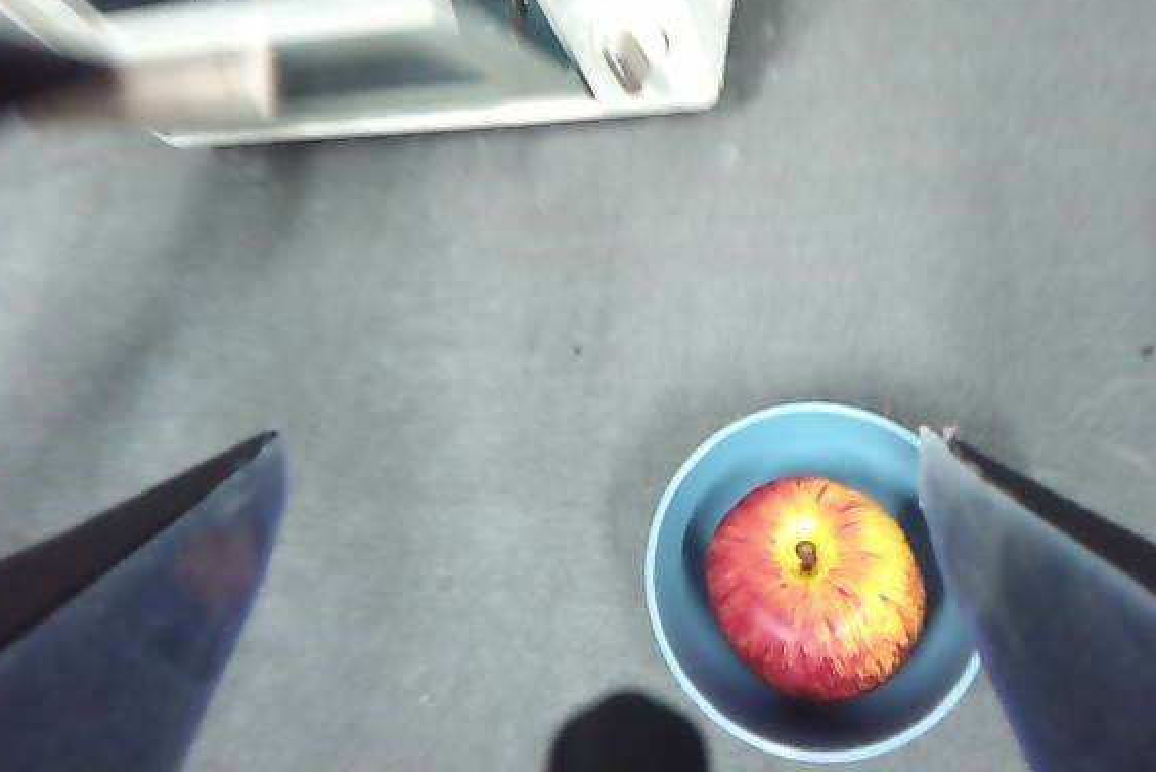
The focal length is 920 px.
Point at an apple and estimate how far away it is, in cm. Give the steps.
Position in the image: (815, 578)
Opposite edges: (743, 660), (889, 514)
Span in pixels = √((889 − 743)² + (660 − 514)²) = 206 px
True span ≈ 7.0 cm
Depth = focal length × true span / span in pixels = 920 × 7.0 / 206 = 31.3 cm
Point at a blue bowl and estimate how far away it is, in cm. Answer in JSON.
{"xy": [852, 445], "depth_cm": 35.5}
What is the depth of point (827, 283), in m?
0.432
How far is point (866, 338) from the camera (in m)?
0.414
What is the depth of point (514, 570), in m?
0.414
